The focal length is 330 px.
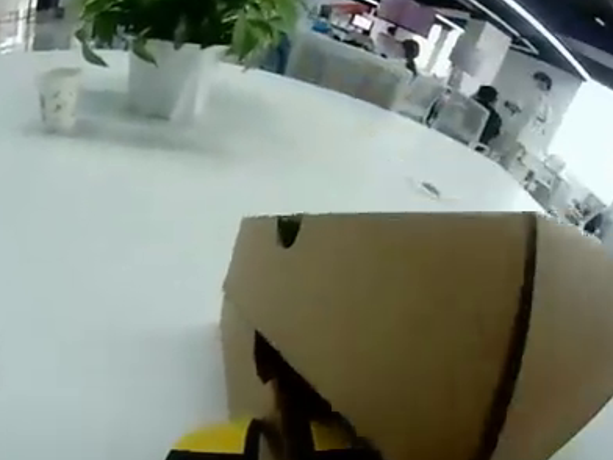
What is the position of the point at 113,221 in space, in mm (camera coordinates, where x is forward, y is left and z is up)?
(263, 172, 12)

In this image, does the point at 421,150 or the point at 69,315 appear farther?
the point at 421,150

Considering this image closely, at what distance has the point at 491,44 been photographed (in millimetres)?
4433

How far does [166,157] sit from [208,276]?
0.662 feet

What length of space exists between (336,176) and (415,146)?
429 mm

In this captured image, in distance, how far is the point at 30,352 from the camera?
14.5 cm

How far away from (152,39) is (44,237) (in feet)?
0.993

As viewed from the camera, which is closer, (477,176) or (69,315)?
(69,315)

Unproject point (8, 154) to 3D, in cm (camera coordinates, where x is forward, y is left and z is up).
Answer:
(28.8, 37.2, 11.6)

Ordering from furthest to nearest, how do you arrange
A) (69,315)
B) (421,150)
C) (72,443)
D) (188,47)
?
1. (421,150)
2. (188,47)
3. (69,315)
4. (72,443)

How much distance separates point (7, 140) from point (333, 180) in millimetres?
479

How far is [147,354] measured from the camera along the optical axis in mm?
182

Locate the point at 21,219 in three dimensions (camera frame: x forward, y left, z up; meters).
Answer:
(0.223, 0.260, 0.020)

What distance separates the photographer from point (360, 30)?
198.27 inches

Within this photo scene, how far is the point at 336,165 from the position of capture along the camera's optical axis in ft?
1.675

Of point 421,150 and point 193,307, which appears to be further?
point 421,150

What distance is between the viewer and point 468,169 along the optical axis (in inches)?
33.80

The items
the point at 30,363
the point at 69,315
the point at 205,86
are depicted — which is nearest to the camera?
the point at 30,363

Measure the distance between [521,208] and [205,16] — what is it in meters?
0.898

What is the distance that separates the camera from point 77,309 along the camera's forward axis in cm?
18.5

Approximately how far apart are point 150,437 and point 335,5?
6709 millimetres

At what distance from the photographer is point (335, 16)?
205.29 inches

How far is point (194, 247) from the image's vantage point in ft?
0.891
